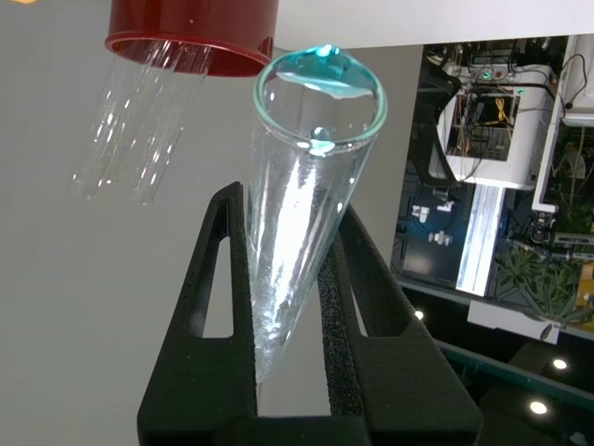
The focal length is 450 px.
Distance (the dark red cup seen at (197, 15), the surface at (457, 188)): 2.9 meters
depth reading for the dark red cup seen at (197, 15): 0.2 meters
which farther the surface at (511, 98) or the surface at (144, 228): The surface at (511, 98)
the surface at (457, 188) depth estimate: 2.9 meters
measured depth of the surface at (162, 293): 0.5 meters
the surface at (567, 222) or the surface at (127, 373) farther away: The surface at (567, 222)
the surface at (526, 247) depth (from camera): 2.9 meters
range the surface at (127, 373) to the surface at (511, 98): 2.6 meters
